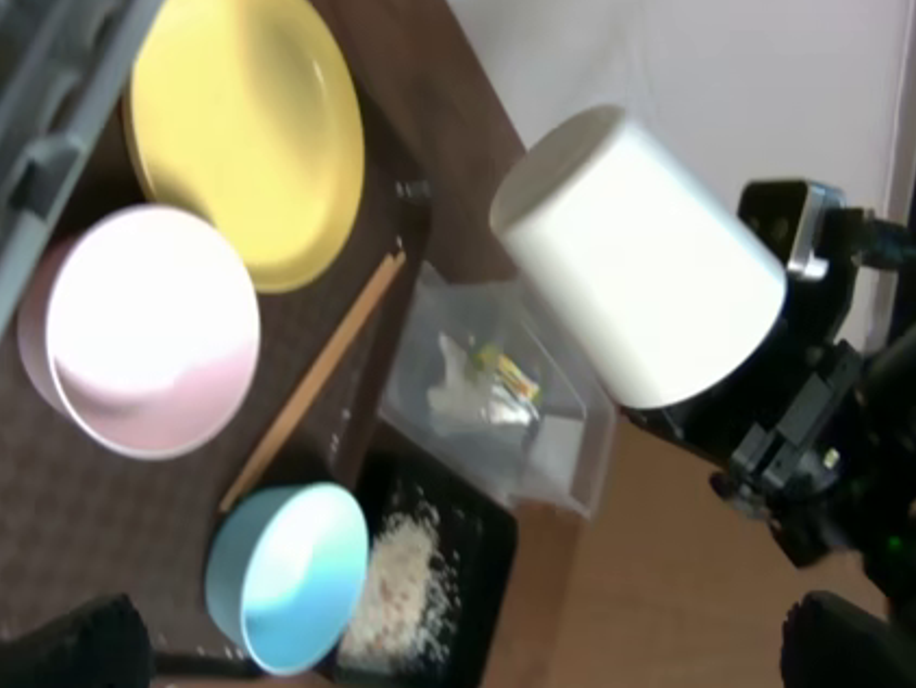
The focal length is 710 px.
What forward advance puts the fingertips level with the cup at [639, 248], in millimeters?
around 148 mm
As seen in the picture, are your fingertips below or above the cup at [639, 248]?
below
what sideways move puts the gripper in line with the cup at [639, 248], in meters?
0.058 m right
